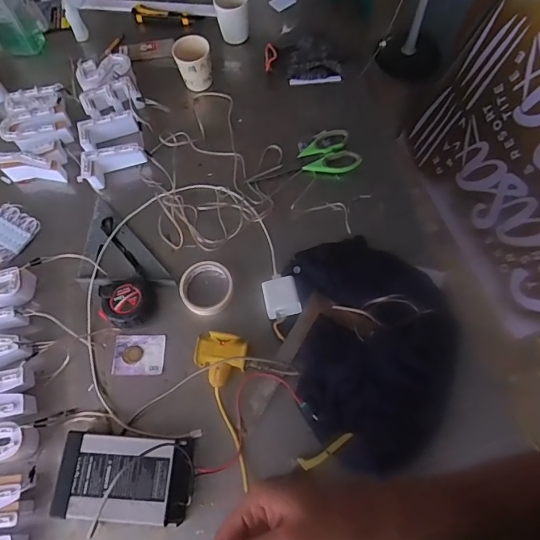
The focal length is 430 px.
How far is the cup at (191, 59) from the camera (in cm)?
89.2
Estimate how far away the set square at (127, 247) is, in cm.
78.5
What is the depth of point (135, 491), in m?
0.59
